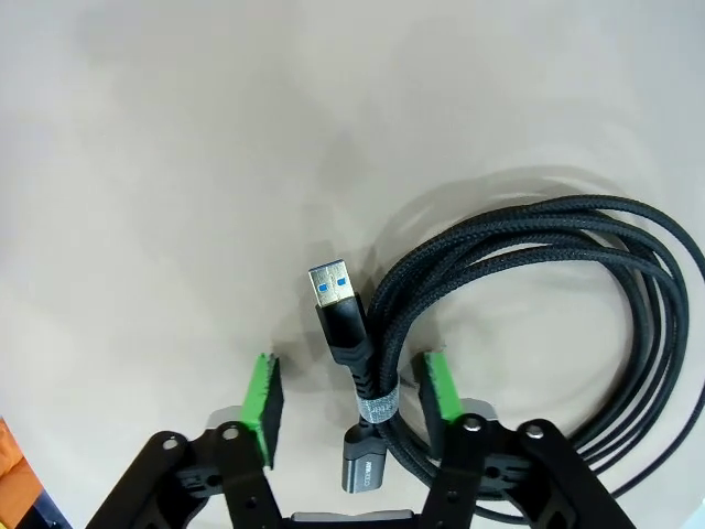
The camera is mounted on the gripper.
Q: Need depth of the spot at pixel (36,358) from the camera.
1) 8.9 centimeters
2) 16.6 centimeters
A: 2
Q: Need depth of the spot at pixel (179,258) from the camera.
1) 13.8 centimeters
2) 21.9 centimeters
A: 1
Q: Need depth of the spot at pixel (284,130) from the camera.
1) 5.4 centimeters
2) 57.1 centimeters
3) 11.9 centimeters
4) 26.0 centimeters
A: 3
